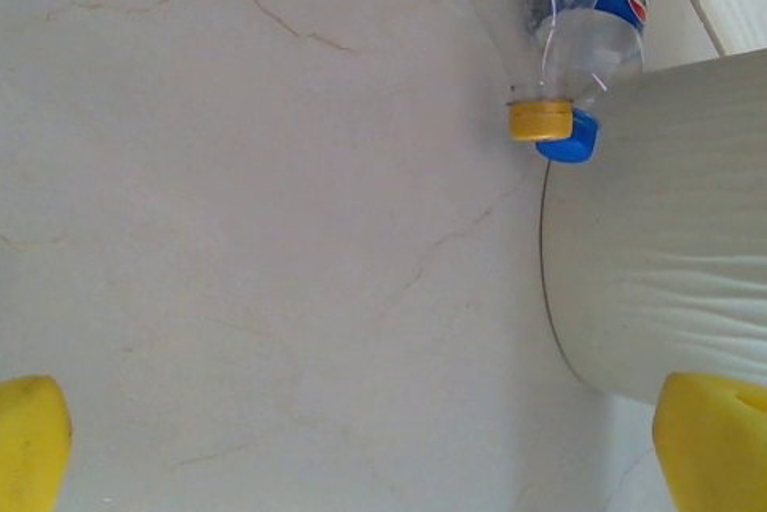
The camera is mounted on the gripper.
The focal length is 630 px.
Determine whether the blue cap is within 120 mm of the end-effector fingertips. Nope
